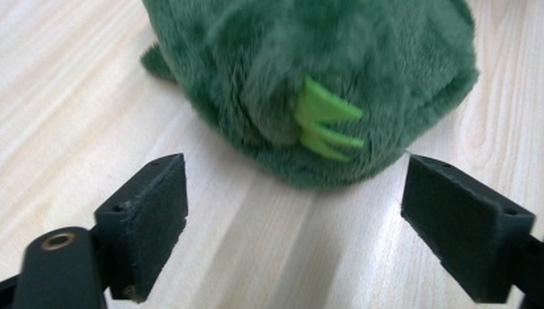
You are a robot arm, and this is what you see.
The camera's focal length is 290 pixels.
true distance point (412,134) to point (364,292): 2.9in
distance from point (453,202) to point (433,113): 2.7in
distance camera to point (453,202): 3.0in
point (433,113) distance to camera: 5.2in
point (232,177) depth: 5.7in
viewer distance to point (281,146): 5.0in
